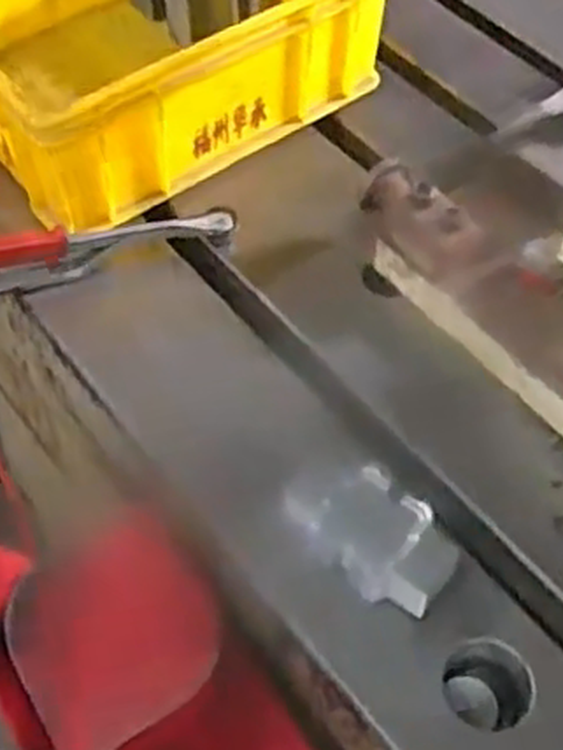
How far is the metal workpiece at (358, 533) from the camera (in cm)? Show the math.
Endpoints: (287, 485), (390, 596)
True span: about 9.1 cm
Apparent span = sqrt((390 - 287)^2 + (596 - 485)^2) = 151 px
Focal length: about 1000 px
Depth = focal length * true span / apparent span = 1000 * 9.1 / 151 = 60.3 cm
